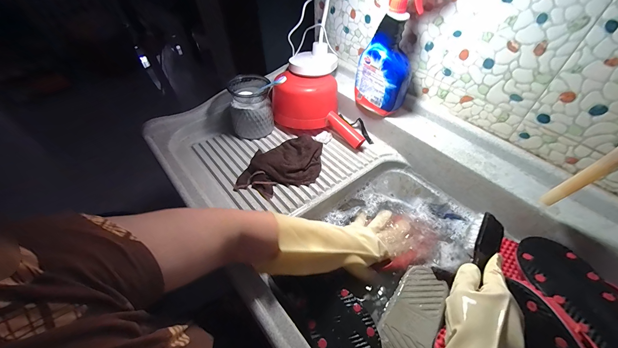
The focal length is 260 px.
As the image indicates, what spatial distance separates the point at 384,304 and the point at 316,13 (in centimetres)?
74.2

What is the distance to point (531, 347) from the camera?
0.330 m

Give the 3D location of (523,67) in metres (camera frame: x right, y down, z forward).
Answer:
(0.365, -0.180, 0.444)

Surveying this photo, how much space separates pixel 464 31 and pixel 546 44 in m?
0.129

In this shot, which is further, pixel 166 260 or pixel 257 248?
pixel 257 248

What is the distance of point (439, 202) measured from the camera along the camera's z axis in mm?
595

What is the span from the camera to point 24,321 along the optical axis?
0.498ft

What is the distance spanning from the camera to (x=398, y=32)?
52.1 cm

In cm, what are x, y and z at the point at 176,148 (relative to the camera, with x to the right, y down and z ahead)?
(-30.8, -5.9, 60.7)

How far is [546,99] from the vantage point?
44.3 cm

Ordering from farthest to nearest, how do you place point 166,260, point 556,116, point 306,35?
point 306,35
point 556,116
point 166,260

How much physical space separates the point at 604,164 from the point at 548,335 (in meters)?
0.236

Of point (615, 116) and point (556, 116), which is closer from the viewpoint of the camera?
point (615, 116)

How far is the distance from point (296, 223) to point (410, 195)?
33.2 cm

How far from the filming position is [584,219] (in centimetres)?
43.7

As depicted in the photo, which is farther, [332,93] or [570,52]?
[332,93]

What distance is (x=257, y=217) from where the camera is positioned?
0.369 meters

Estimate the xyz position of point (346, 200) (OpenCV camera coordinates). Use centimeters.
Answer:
(8.7, 6.1, 60.4)

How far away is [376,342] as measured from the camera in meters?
0.404

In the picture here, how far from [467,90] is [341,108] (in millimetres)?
302

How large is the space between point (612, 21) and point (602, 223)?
1.016 ft

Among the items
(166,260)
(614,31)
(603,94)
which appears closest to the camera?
(166,260)

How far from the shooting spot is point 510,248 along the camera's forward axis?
0.485m
